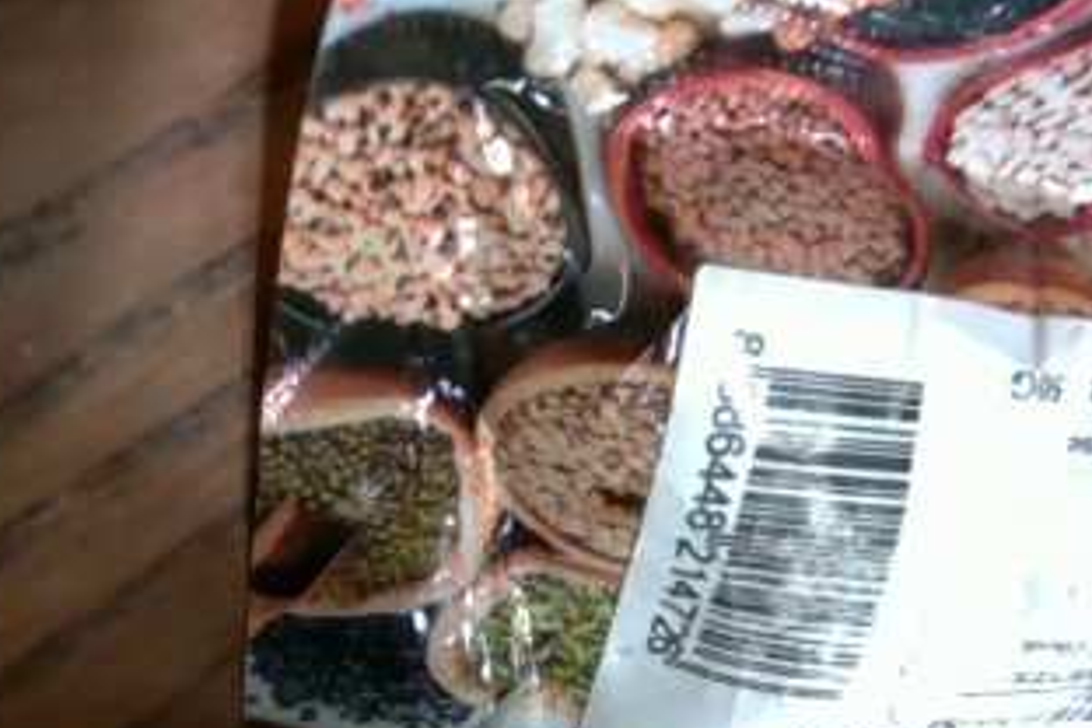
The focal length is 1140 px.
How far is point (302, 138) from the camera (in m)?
0.061
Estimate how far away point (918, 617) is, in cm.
8.9
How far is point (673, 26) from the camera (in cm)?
7.2
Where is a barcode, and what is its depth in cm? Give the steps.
Location: (789, 614)
Endpoints: (771, 690), (843, 376)
Size in pixels = √((843 - 771)² + (690 - 376)²) = 322 px
Actual size ≈ 2.5 cm
Depth = focal length × actual size / size in pixels = 1140 × 2.5 / 322 = 8.9 cm
